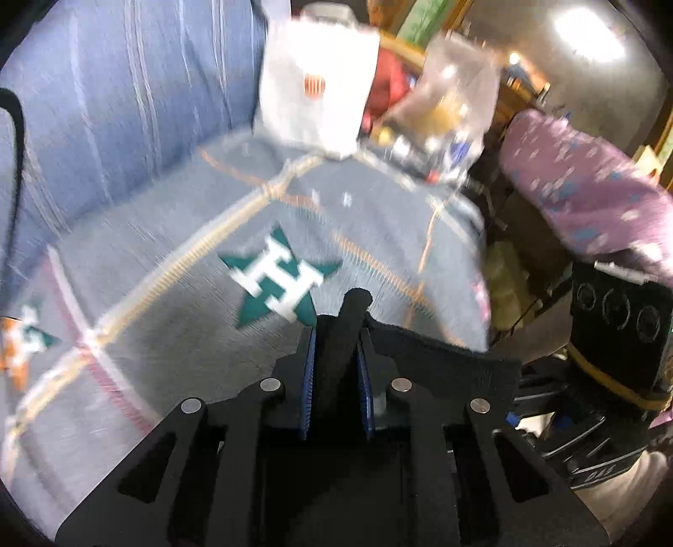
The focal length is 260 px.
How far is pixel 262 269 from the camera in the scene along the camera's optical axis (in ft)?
0.69

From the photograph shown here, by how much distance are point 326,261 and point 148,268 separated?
6.32 inches

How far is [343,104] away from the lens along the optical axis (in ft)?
1.07

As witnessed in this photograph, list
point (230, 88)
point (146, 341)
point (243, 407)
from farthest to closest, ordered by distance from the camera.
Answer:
point (230, 88), point (146, 341), point (243, 407)

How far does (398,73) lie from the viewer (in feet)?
1.34

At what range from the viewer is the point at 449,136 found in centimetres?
38.0

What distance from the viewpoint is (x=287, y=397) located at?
0.08 m

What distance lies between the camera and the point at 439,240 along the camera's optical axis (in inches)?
13.94

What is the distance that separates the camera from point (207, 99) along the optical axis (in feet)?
0.91

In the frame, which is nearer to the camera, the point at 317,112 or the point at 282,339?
the point at 282,339

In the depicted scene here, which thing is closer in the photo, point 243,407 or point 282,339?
point 243,407

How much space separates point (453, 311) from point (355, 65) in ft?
1.19

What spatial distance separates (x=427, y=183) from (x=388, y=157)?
0.296 feet

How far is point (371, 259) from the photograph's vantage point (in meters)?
0.27

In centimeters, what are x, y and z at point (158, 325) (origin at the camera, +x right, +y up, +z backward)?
(-12.5, -3.6, -15.3)

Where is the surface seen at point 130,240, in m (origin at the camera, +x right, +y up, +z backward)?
(-0.190, 0.032, -0.187)

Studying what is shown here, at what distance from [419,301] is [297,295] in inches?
5.16

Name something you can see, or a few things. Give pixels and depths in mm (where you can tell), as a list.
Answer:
- blue plaid cushion [126,105]
- orange logo [316,92]: 311 mm
- green star-and-H emblem [279,278]: 213 mm
